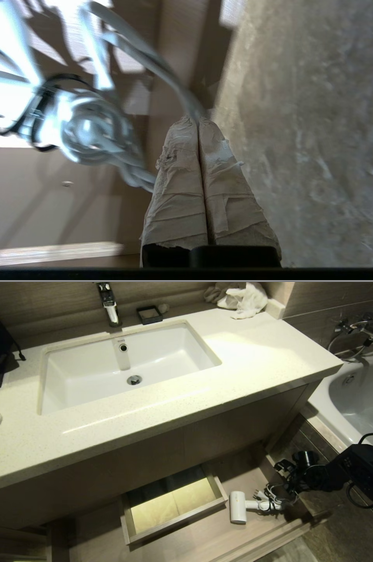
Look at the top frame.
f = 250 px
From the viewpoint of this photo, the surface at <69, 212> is 0.21 m away.
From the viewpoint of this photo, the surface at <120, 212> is 0.23 m away.
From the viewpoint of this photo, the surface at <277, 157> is 0.26 m away.
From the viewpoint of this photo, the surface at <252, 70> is 0.31 m away.
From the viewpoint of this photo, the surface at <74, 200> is 0.22 m away.
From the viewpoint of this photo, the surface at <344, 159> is 0.19 m away.
